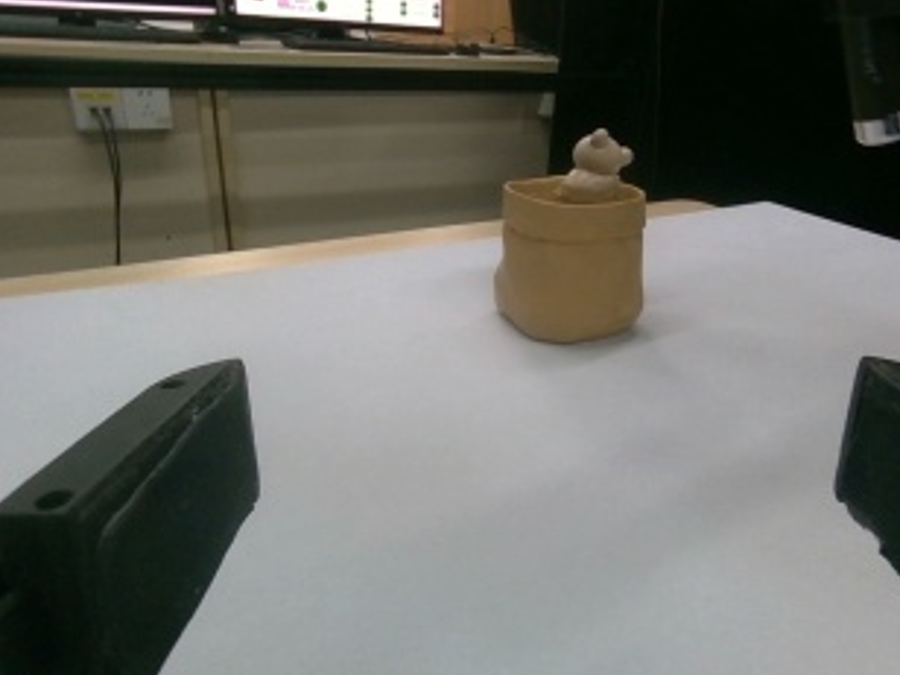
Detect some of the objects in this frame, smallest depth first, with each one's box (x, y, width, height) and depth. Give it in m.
brown fabric pouch: [494, 175, 152, 167], 0.324 m
beige toy bear: [558, 129, 76, 76], 0.353 m
white power outlet: [70, 88, 102, 43], 1.237 m

